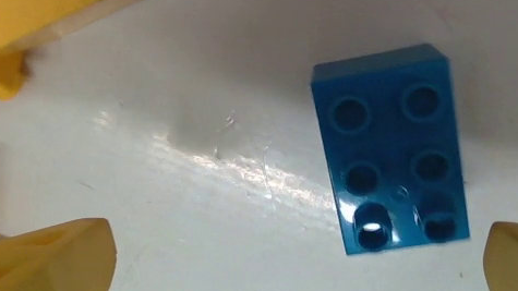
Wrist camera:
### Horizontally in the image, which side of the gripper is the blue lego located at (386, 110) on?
right

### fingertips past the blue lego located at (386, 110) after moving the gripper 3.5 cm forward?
yes

